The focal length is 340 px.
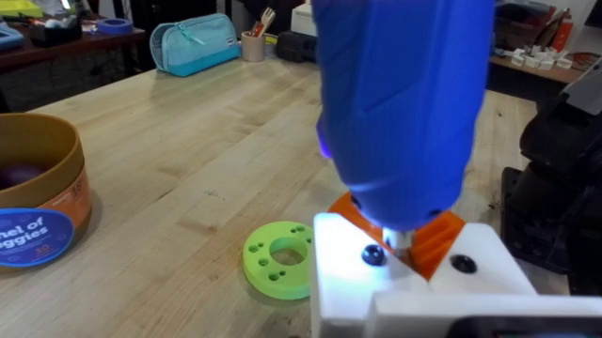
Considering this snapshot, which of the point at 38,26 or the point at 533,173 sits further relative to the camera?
the point at 38,26

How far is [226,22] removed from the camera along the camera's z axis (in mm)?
834

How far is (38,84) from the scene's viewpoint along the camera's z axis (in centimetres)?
211.8

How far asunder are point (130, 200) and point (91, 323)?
0.515 feet

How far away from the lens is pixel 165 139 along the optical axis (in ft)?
1.718

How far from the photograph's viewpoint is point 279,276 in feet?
1.037

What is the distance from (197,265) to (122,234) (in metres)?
0.092

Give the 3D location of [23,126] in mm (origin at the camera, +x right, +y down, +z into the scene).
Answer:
(-282, -48, 351)

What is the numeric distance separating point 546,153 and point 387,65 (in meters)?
0.385

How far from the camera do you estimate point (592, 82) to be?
34.6 cm

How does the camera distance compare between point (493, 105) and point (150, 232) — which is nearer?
point (150, 232)

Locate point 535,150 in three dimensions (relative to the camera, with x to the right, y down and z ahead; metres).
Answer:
(0.266, -0.024, 0.384)

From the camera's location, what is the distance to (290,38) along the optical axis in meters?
0.879

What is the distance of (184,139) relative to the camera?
1.735 ft

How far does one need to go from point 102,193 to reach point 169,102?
264 millimetres

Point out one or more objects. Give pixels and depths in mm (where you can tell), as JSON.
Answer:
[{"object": "screwdriver", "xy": [404, 103]}, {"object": "blue pouch", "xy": [196, 42], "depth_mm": 742}, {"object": "bucket", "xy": [39, 203], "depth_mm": 285}]

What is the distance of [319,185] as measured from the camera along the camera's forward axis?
46.7 centimetres

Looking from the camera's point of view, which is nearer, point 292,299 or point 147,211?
point 292,299
